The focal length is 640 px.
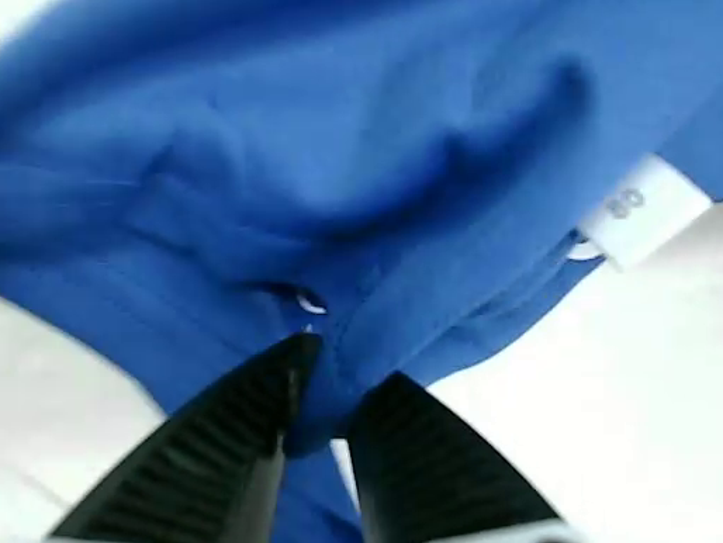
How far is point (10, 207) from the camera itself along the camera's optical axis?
14.2 cm

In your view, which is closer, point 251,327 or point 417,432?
point 417,432

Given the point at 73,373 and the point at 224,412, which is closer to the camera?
the point at 224,412

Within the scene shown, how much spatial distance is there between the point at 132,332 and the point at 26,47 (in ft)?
0.223

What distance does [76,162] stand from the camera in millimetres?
139

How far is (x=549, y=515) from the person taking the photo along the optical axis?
8.5 cm

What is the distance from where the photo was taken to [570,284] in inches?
6.12

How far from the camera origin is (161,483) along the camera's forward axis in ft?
0.289

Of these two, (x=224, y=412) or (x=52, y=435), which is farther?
(x=52, y=435)

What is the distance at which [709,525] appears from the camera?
196 mm

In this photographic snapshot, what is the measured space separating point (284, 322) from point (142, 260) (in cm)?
3.7

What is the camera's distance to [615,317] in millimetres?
164

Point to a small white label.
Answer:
[637,208]

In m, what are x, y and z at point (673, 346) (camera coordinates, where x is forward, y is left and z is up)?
(0.168, -0.080, -0.019)

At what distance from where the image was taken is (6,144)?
0.137 m

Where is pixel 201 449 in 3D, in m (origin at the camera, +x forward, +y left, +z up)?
(0.096, 0.024, -0.027)

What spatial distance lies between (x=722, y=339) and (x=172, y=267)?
0.456ft

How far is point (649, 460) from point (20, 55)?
0.187 meters
